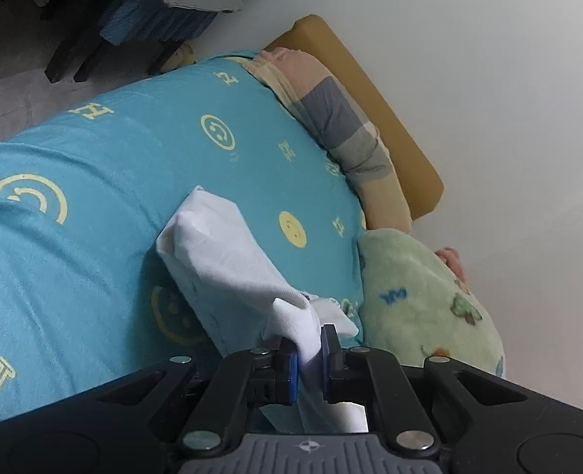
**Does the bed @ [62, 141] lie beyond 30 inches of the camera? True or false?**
False.

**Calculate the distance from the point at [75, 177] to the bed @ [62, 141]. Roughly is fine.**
2 inches.

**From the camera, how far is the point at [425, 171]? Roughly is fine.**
51 inches.

